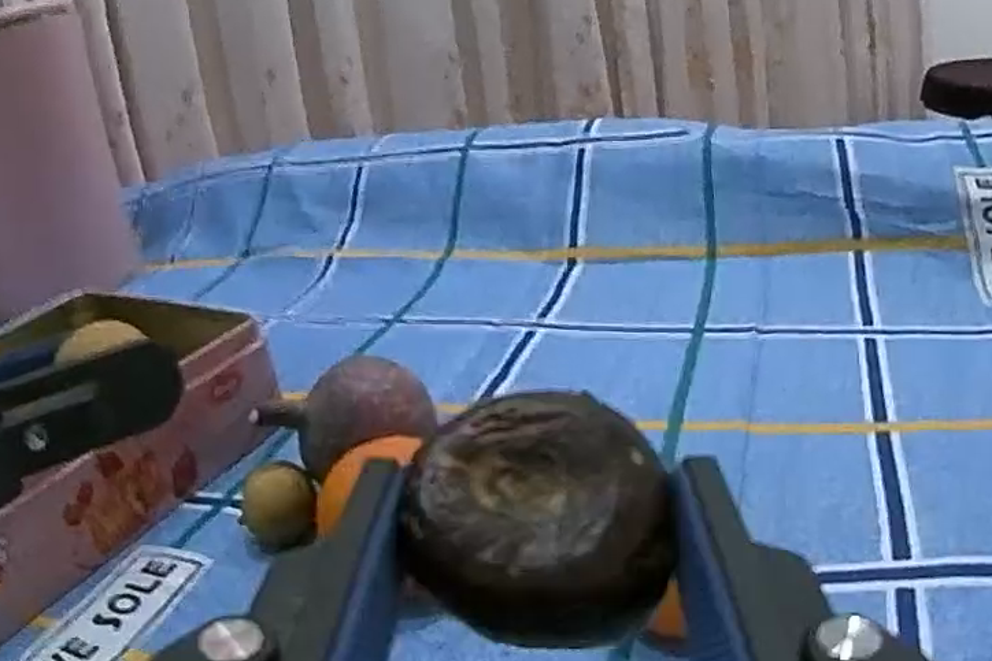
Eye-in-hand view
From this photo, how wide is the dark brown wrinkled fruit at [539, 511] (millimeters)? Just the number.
36

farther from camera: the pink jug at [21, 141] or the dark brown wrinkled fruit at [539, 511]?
pink jug

